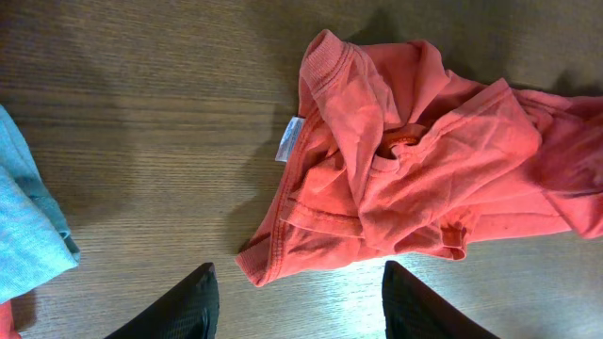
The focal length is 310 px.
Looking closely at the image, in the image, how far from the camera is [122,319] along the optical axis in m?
0.21

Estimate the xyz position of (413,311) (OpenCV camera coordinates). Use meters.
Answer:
(0.026, 0.033, 0.070)

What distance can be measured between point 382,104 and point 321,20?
0.252 ft

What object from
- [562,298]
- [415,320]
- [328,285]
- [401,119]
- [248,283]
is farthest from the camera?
[562,298]

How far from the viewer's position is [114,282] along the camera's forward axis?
20.1cm

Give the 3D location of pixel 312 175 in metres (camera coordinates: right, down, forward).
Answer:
(0.006, 0.003, 0.201)

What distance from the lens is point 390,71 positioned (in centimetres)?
20.6

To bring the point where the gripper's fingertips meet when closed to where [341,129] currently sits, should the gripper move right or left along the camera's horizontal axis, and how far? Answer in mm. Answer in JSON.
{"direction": "right", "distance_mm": 25}

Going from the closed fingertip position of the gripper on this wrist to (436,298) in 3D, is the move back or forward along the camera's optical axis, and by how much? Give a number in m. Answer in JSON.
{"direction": "back", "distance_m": 0.026}

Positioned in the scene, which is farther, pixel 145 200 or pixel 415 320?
pixel 145 200

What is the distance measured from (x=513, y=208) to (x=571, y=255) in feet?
0.50

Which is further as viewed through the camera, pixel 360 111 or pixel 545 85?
pixel 545 85

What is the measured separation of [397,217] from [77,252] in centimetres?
19.7

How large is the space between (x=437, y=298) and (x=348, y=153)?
0.13m

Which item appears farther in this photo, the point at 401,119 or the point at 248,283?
the point at 248,283

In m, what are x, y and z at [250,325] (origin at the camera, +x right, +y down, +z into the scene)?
(-0.042, 0.123, 0.242)

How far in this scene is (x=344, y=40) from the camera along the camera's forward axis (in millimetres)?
222

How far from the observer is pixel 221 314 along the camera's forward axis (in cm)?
23.2

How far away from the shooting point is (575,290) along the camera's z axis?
1.291ft

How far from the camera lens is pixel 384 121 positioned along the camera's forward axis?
19.8 cm

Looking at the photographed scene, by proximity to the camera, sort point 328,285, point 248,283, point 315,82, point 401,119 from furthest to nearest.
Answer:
point 328,285 → point 248,283 → point 401,119 → point 315,82

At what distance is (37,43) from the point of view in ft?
0.54

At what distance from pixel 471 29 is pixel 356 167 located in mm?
174

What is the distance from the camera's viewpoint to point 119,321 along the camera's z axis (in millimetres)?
207

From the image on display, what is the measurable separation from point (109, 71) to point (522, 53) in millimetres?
340

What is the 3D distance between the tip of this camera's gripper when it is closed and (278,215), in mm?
112

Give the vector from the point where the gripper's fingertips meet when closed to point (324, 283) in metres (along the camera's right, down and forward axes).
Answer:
(0.020, 0.062, 0.163)
